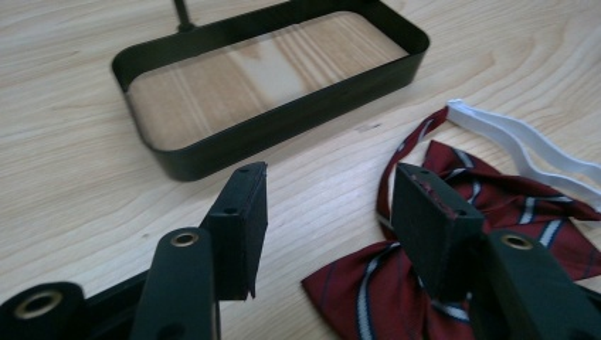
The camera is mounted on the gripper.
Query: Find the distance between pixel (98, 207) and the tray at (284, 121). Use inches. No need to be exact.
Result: about 4 inches
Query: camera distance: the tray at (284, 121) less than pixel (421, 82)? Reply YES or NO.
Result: YES
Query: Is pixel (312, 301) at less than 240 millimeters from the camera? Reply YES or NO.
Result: YES
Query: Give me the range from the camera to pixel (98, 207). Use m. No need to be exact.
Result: about 0.17 meters
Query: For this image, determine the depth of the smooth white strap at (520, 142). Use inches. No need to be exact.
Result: about 8 inches
